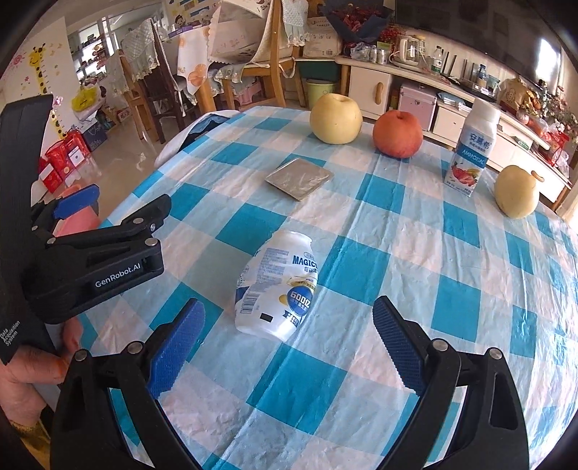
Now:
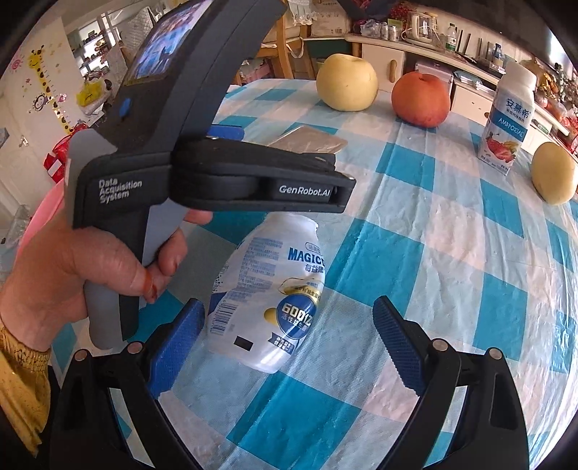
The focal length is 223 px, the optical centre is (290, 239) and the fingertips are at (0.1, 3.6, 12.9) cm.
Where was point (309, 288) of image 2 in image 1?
[308, 282]
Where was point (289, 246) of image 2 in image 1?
[293, 254]
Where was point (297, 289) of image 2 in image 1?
[299, 283]
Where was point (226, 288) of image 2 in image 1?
[248, 283]
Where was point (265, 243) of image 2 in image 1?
[276, 252]
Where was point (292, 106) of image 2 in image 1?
[287, 136]
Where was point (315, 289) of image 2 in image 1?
[311, 283]
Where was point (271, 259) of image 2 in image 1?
[281, 263]
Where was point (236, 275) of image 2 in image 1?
[255, 275]
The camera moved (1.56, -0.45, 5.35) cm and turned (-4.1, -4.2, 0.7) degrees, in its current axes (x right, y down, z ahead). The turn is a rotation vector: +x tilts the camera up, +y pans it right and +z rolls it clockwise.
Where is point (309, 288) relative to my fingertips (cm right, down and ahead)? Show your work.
In image 1: (308, 282)
Lens distortion: small
With the camera's turn undone = (308, 282) rotated by (4.1, 4.2, -0.7) degrees = (325, 266)
Parallax in y = 266 − 288 = -22 px
Pixels from centre = 266 − 239 = 27 px
Depth = (focal length × move down − pixels from centre × move ahead) ÷ parallax = (223 × (-0.45) − 27 × 5.35) ÷ (-22) = (-100.35 − 144.45) ÷ (-22) = -244.8 ÷ (-22) = 11.1 cm
Right of the camera = (x − centre x) × depth ÷ focal length = (309 − 290) × 11.1 ÷ 223 = 0.9 cm
Down from the camera = (y − centre y) × depth ÷ focal length = (288 − 239) × 11.1 ÷ 223 = 2.4 cm
Offset = (right, down, depth) − fingertips = (0.9, 2.4, 11.1) − (0.1, 3.6, 12.9) = (0.8, -1.2, -1.8) cm
Is that point where the fingertips would close? maybe
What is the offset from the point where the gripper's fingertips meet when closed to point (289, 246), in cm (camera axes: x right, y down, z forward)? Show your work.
In image 1: (293, 254)
Lens distortion: small
With the camera's turn undone = (293, 254) rotated by (4.1, 4.2, -0.7) degrees = (309, 238)
Parallax in x = 309 − 289 = 20 px
Pixels from centre = 309 − 290 = 19 px
Depth = (focal length × move right − pixels from centre × move ahead) ÷ parallax = (223 × 1.56 − 19 × 5.35) ÷ 20 = (347.88 − 101.65) ÷ 20 = 246.23 ÷ 20 = 12.3 cm
Right of the camera = (x − centre x) × depth ÷ focal length = (289 − 290) × 12.3 ÷ 223 = -0.1 cm
Down from the camera = (y − centre y) × depth ÷ focal length = (246 − 239) × 12.3 ÷ 223 = 0.4 cm
Offset = (right, down, depth) − fingertips = (-0.1, 0.4, 12.3) − (0.1, 3.6, 12.9) = (-0.2, -3.2, -0.6) cm
Is that point where the fingertips would close? no
